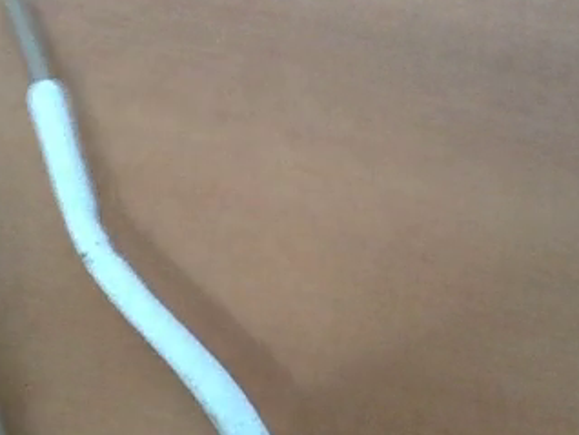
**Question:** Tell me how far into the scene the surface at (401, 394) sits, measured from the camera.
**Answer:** 3.9 inches.

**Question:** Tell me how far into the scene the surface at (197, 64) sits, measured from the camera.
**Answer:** 4.3 inches.

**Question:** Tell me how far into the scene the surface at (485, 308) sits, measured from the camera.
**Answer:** 3.9 inches.

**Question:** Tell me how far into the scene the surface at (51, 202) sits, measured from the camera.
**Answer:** 4.4 inches.

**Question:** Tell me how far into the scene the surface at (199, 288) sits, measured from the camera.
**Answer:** 4.1 inches.

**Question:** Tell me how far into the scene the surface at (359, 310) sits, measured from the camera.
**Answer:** 4.0 inches.

